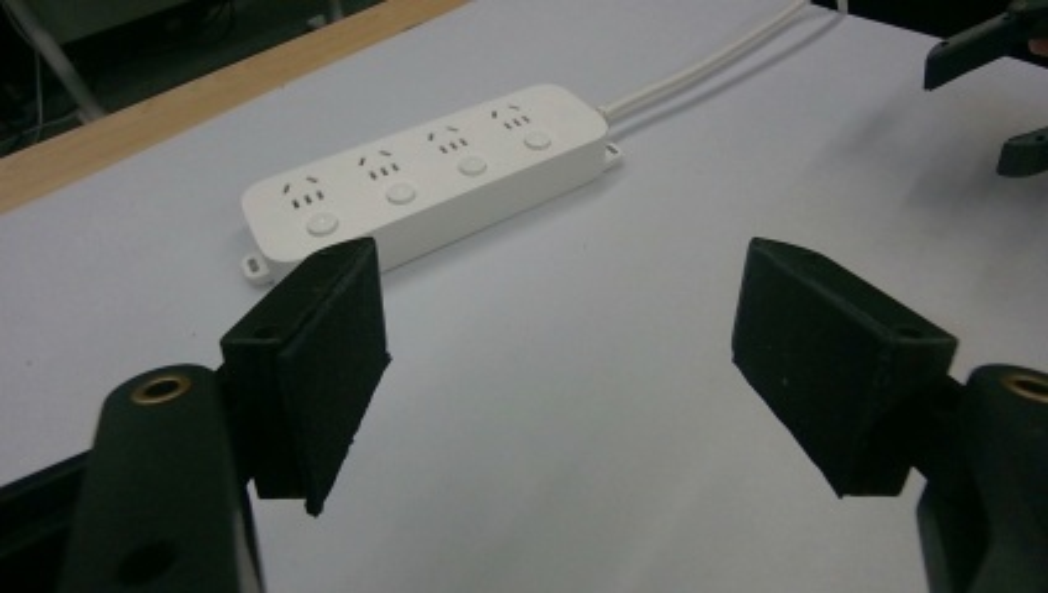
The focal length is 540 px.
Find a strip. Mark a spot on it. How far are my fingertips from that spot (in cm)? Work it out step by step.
Where the fingertips would meet: at (547, 273), depth ≈ 10.8 cm
Strip: at (426, 184), depth ≈ 28.2 cm
Forward = object depth - fingertip depth = 28.2 - 10.8 = 17.4 cm
Right of the fingertips ≈ -5.6 cm
Down from the fingertips ≈ -5.5 cm
Total distance = √(forward² + right² + down²) = √(17.4² + (-5.6)² + (-5.5)²) = 19.1 cm
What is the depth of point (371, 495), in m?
0.213
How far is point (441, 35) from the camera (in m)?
0.448
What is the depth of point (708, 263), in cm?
28.9
